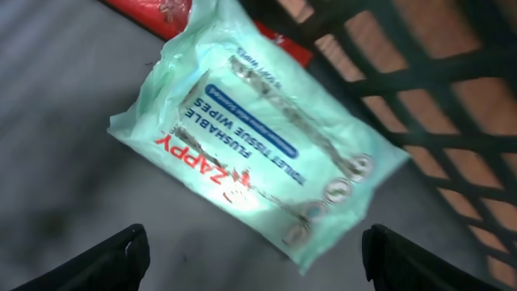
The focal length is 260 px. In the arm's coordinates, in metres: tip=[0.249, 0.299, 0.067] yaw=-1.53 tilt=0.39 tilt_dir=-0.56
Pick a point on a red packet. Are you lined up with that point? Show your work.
Red packet: at (149, 15)
Where the gripper would land: (243, 210)
Error right in the image ≈ -0.039 m
Error up in the image ≈ 0.087 m
Image right, in the arm's axes = (cos(yaw), sin(yaw)) = (cos(-1.53), sin(-1.53)) = (0.041, -0.999)
Image up, in the arm's axes = (-sin(yaw), cos(yaw)) = (0.999, 0.041)
Move = error right × image right + error up × image up = -0.039 × (0.041, -0.999) + 0.087 × (0.999, 0.041) = (0.085, 0.043) m
Target = tip + move = (0.249, 0.299) + (0.085, 0.043) = (0.334, 0.342) m
Distance to move = √(0.085² + 0.043²) = 0.095 m
Lined up (within 0.02 m)? 0.095 ≥ 0.02, so no
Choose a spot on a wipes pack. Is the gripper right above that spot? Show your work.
Wipes pack: at (258, 137)
Where the gripper would land: (243, 210)
Error right in the image ≈ 0.005 m
Error up in the image ≈ 0.035 m
Image right, in the arm's axes = (cos(yaw), sin(yaw)) = (cos(-1.53), sin(-1.53)) = (0.041, -0.999)
Image up, in the arm's axes = (-sin(yaw), cos(yaw)) = (0.999, 0.041)
Move = error right × image right + error up × image up = 0.005 × (0.041, -0.999) + 0.035 × (0.999, 0.041) = (0.035, -0.004) m
Target = tip + move = (0.249, 0.299) + (0.035, -0.004) = (0.284, 0.295) m
Distance to move = √(0.035² + (-0.004)²) = 0.035 m
Lined up (within 0.02 m)? 0.035 ≥ 0.02, so no
